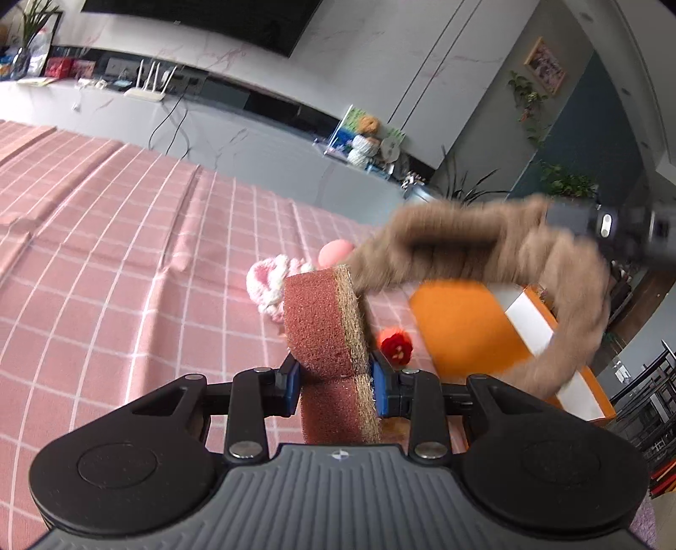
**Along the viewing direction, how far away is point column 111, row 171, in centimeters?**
36.3 centimeters.

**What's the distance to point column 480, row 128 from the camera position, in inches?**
70.7 inches.

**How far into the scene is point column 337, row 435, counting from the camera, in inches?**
4.5 inches.

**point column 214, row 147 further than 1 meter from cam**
Yep.

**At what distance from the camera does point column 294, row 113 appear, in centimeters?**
153.6 centimeters.

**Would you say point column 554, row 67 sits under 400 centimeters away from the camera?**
Yep.

